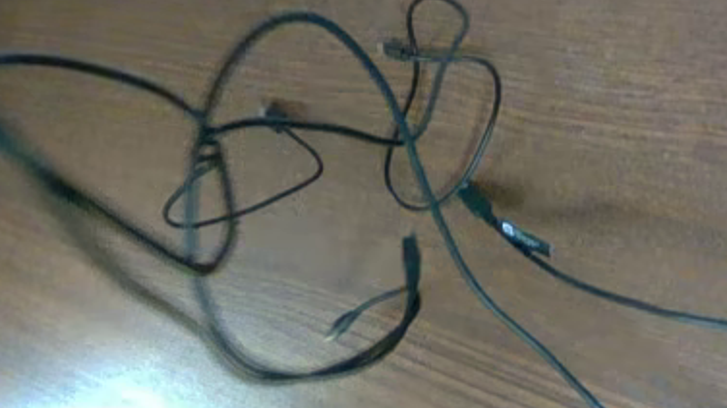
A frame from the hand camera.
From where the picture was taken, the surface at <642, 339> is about 363 mm away.
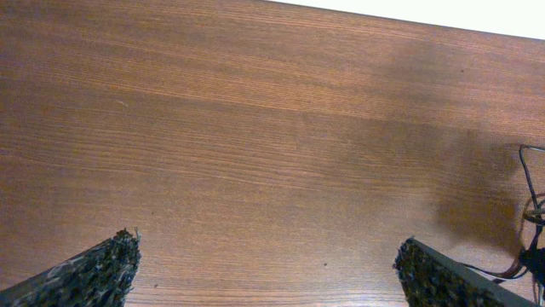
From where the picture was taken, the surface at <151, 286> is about 350 mm away.
